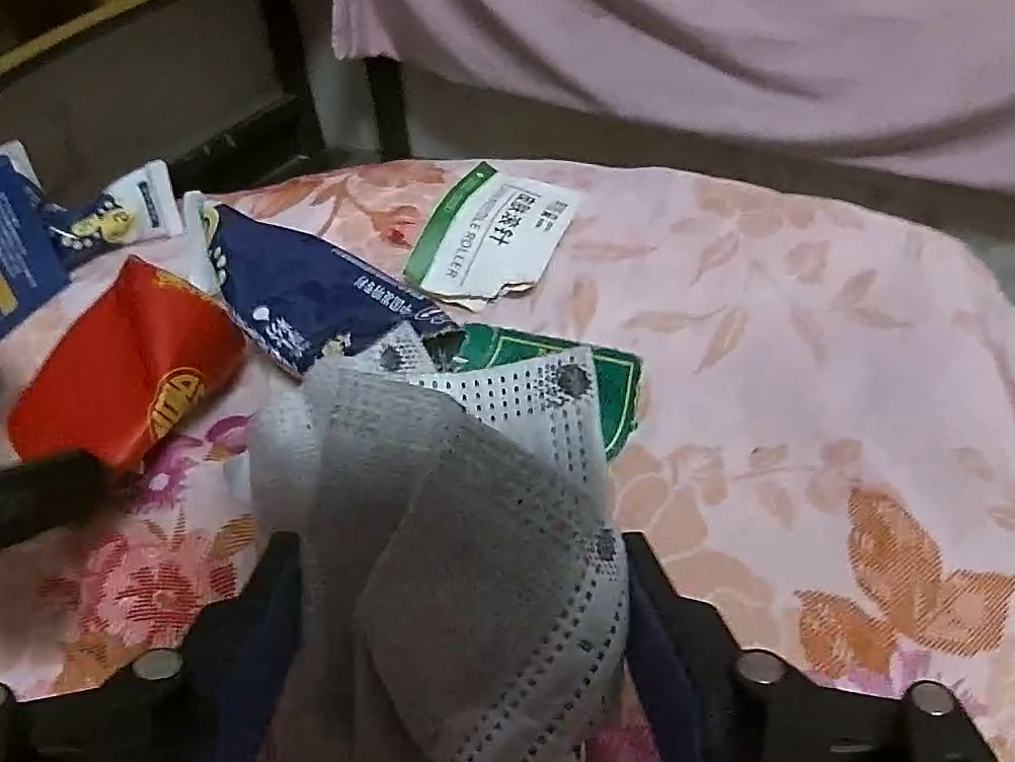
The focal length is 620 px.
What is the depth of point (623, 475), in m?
0.169
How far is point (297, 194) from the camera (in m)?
0.304
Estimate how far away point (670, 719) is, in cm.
7.3
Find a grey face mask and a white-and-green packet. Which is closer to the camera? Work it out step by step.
Grey face mask: pixel (457, 600), depth ≈ 8.8 cm
White-and-green packet: pixel (497, 235), depth ≈ 23.5 cm
Comparison: 8.8 < 23.5
Closer: grey face mask
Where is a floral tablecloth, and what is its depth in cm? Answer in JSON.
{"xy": [811, 367], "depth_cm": 18.4}
